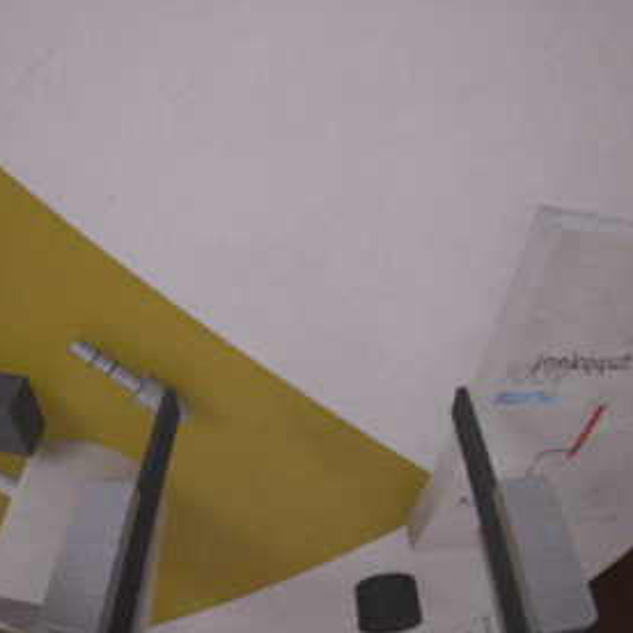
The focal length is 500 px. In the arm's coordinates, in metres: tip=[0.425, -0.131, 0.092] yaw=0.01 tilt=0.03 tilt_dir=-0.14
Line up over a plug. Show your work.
Plug: at (141, 384)
Going straight down, the gripper lands at: (312, 337)
Error right in the image ≈ -0.064 m
Error up in the image ≈ -0.015 m
Image right, in the arm's axes = (cos(yaw), sin(yaw)) = (cos(0.01), sin(0.01)) = (1.000, 0.010)
Image up, in the arm's axes = (-sin(yaw), cos(yaw)) = (-0.010, 1.000)
Move = error right * image right + error up * image up = -0.064 * (1.000, 0.010) + (-0.015) * (-0.010, 1.000) = (-0.064, -0.016) m
Target = tip + move = (0.425, -0.131) + (-0.064, -0.016) = (0.361, -0.147) m
Length of the move = sqrt((-0.064)^2 + (-0.016)^2) = 0.066 m
Lined up already (within 0.02 m)? 0.066 >= 0.02, so no
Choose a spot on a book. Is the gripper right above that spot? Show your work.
Book: at (597, 365)
Going straight down, the gripper lands at: (312, 337)
Error right in the image ≈ 0.108 m
Error up in the image ≈ -0.007 m
Image right, in the arm's axes = (cos(yaw), sin(yaw)) = (cos(0.01), sin(0.01)) = (1.000, 0.010)
Image up, in the arm's axes = (-sin(yaw), cos(yaw)) = (-0.010, 1.000)
Move = error right * image right + error up * image up = 0.108 * (1.000, 0.010) + (-0.007) * (-0.010, 1.000) = (0.108, -0.006) m
Target = tip + move = (0.425, -0.131) + (0.108, -0.006) = (0.533, -0.137) m
Length of the move = sqrt(0.108^2 + (-0.006)^2) = 0.108 m
Lined up (within 0.02 m)? 0.108 >= 0.02, so no
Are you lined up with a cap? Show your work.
Cap: at (388, 604)
Going straight down, the gripper lands at: (312, 337)
Error right in the image ≈ 0.045 m
Error up in the image ≈ -0.203 m
Image right, in the arm's axes = (cos(yaw), sin(yaw)) = (cos(0.01), sin(0.01)) = (1.000, 0.010)
Image up, in the arm's axes = (-sin(yaw), cos(yaw)) = (-0.010, 1.000)
Move = error right * image right + error up * image up = 0.045 * (1.000, 0.010) + (-0.203) * (-0.010, 1.000) = (0.047, -0.203) m
Target = tip + move = (0.425, -0.131) + (0.047, -0.203) = (0.472, -0.334) m
Length of the move = sqrt(0.047^2 + (-0.203)^2) = 0.208 m
Lined up (within 0.02 m)? 0.208 >= 0.02, so no
